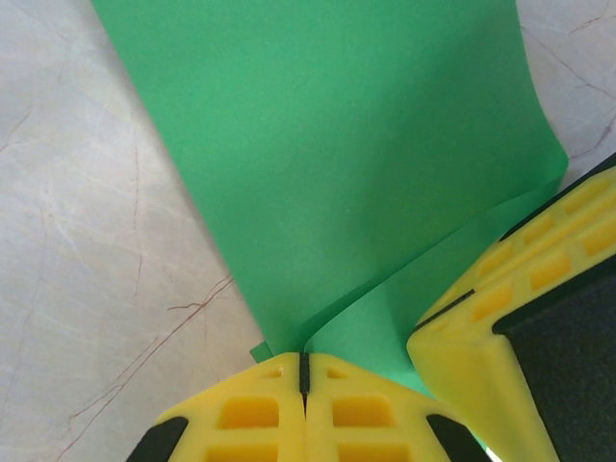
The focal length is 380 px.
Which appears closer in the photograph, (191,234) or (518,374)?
(518,374)

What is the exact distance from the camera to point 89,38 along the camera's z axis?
3.17 inches

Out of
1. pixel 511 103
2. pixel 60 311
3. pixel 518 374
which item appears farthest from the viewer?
pixel 511 103

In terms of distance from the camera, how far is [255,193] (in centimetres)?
8.9

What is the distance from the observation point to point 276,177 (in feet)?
0.296

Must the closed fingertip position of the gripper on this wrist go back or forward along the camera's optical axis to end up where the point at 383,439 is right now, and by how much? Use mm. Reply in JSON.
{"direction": "back", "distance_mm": 37}

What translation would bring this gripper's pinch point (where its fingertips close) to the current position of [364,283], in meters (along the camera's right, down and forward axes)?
(0.015, -0.022, 0.004)

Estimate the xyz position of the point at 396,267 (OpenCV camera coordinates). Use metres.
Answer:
(0.024, 0.009, 0.098)

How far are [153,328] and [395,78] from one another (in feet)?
0.278

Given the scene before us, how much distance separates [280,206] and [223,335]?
0.111 feet

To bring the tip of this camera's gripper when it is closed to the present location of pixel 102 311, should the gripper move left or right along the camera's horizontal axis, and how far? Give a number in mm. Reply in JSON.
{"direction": "left", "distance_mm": 46}

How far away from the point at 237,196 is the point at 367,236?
0.034 metres

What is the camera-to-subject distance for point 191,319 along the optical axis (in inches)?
3.49

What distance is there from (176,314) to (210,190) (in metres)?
0.030

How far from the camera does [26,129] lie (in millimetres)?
79

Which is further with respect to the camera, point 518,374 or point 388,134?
point 388,134

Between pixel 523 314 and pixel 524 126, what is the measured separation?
0.221 feet

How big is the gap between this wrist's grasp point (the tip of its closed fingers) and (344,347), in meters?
0.012

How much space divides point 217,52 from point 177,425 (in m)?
0.076

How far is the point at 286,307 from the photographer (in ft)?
0.304

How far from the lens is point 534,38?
105 millimetres

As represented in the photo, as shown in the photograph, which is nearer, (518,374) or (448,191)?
(518,374)

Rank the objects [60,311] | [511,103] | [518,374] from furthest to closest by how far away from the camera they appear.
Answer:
[511,103], [60,311], [518,374]

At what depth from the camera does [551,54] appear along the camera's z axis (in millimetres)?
107

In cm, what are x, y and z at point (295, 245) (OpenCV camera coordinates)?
(-0.2, 0.3, 9.2)

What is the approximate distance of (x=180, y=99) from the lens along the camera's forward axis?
0.085 meters

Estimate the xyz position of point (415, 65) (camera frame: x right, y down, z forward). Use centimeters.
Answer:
(2.9, -4.3, 9.6)
